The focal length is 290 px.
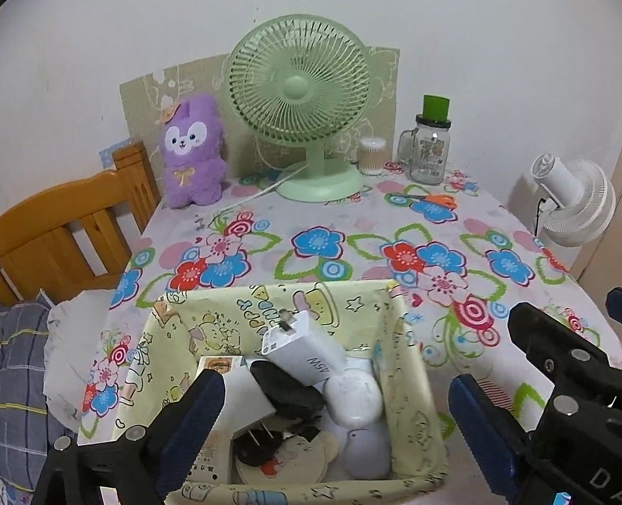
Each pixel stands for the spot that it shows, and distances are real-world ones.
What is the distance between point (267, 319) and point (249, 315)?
15 millimetres

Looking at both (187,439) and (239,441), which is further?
(239,441)

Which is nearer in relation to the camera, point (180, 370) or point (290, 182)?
point (180, 370)

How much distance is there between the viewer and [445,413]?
0.711 feet

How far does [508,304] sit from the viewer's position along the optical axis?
30.8 centimetres

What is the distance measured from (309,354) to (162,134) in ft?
1.747

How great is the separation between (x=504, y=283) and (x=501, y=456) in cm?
35.6

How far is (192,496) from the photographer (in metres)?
0.101

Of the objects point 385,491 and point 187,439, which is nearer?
point 187,439

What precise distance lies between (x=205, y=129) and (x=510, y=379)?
612 mm

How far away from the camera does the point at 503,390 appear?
8.73 inches

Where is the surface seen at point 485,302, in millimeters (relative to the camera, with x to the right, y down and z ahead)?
(216, 57, 314)

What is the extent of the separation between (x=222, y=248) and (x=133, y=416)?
0.308 meters

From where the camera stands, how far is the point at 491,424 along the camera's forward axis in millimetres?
65

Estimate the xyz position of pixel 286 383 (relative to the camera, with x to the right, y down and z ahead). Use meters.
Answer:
(-0.020, 0.101, 0.212)

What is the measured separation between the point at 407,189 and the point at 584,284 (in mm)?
1197

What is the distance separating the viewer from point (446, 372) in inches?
9.78

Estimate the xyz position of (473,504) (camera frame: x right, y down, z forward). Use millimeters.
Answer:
(129, 200, 142)

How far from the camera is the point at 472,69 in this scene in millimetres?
540

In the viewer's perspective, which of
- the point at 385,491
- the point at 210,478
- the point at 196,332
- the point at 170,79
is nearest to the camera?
the point at 385,491

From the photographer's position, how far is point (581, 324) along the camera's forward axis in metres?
0.265

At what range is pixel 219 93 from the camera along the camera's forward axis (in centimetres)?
52.8

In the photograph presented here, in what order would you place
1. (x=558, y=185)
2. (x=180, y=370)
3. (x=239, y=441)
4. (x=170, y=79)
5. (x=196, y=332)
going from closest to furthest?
(x=239, y=441) < (x=180, y=370) < (x=196, y=332) < (x=170, y=79) < (x=558, y=185)
